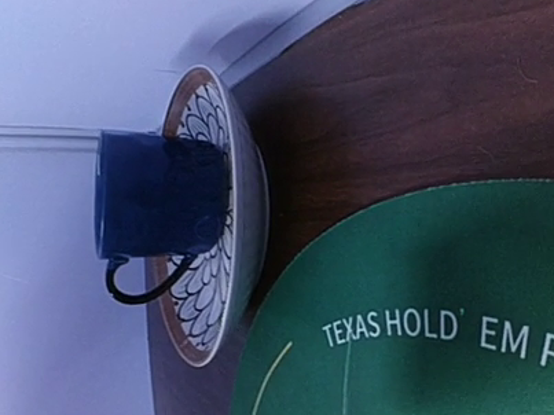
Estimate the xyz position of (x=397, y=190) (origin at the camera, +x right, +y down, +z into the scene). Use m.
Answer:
(0.048, -0.007, 0.180)

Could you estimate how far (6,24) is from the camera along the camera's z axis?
291 mm

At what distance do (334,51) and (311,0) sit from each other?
0.07m

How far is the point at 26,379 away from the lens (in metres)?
0.61

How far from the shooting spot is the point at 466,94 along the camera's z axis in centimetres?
14.9

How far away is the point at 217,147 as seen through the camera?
13.08 inches

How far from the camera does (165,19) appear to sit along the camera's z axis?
30.7cm

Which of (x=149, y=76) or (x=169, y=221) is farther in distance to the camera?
(x=149, y=76)

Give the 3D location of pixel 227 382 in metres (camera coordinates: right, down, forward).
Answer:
(-0.041, 0.137, 0.350)

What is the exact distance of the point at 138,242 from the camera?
0.30 meters

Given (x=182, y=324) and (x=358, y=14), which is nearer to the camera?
(x=358, y=14)

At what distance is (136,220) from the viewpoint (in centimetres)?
28.7

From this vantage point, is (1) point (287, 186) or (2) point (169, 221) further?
(2) point (169, 221)

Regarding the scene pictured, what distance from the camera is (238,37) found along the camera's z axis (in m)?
0.33

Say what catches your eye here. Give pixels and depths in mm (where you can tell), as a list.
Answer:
- blue cup (161, 197): 293 mm
- patterned saucer (220, 279)
- single card (344, 410): 205 mm

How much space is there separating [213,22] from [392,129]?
18.6 cm

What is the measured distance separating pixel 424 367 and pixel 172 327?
0.803 ft

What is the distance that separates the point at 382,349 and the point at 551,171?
10.1 cm
